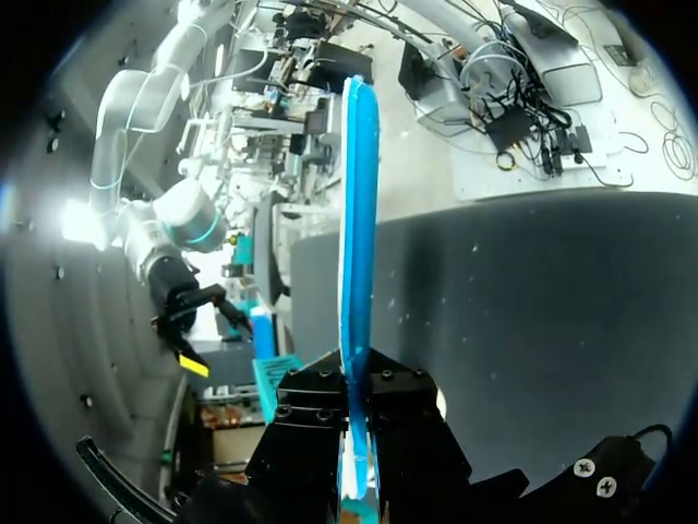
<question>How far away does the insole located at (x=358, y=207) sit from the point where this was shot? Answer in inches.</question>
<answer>2.7</answer>
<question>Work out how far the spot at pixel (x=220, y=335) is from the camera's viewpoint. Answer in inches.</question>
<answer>67.8</answer>
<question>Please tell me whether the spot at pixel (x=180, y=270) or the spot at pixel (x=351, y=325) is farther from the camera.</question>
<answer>spot at pixel (x=180, y=270)</answer>
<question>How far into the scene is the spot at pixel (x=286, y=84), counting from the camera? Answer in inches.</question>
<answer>60.6</answer>
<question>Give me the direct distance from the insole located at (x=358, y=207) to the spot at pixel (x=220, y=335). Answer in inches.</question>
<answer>83.7</answer>
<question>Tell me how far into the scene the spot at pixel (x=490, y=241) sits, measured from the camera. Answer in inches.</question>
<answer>7.0</answer>
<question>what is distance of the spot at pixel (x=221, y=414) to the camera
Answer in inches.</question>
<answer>120.8</answer>
